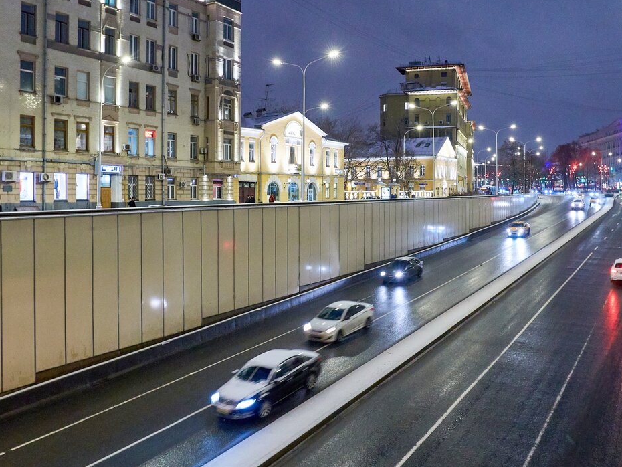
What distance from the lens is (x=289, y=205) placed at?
2505cm

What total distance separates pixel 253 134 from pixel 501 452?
4151cm

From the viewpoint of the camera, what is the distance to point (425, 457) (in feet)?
37.4

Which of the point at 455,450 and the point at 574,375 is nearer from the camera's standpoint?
the point at 455,450

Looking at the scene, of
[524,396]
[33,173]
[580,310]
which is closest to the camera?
[524,396]

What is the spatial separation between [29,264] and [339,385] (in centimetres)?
927

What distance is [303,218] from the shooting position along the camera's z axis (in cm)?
2591

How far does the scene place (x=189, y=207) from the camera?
2051cm

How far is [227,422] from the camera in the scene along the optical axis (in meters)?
13.8

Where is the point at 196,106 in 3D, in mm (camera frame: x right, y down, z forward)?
(-9187, -10195, 43124)

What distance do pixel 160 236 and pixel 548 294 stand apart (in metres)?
18.4

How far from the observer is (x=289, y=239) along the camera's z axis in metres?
25.1

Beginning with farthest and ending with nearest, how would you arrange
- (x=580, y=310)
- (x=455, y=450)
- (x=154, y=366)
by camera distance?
(x=580, y=310), (x=154, y=366), (x=455, y=450)

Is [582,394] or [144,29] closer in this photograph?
[582,394]

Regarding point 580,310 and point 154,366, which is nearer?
point 154,366

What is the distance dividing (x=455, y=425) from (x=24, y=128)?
29.6 m

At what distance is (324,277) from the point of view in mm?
27515

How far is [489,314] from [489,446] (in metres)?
11.4

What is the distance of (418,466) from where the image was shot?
11.1 meters

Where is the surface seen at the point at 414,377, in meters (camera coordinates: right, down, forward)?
(3.05, 4.24, 15.93)

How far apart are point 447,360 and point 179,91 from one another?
31994 mm

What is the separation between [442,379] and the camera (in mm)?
15681

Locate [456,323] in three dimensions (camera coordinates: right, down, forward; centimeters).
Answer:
(564, 347, 2076)
